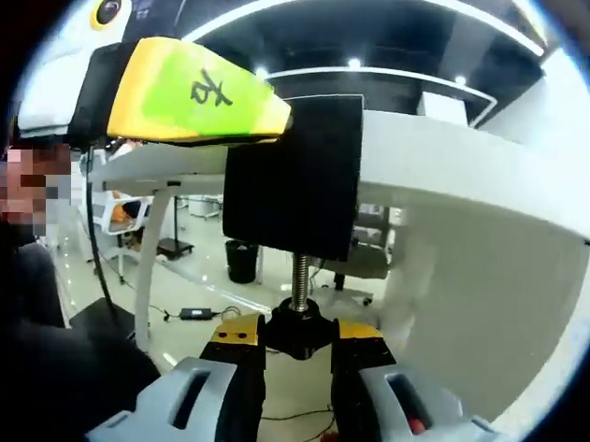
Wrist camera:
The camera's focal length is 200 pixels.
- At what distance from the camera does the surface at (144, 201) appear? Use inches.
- About 43.4 in from the camera.
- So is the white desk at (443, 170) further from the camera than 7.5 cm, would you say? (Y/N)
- N
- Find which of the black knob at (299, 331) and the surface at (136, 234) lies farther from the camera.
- The more distant is the surface at (136, 234).
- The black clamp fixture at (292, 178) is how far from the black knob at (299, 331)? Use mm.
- roughly 73 mm
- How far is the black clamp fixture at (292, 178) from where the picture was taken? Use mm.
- About 62 mm.
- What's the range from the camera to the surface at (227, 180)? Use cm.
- Depth: 7.3 cm.
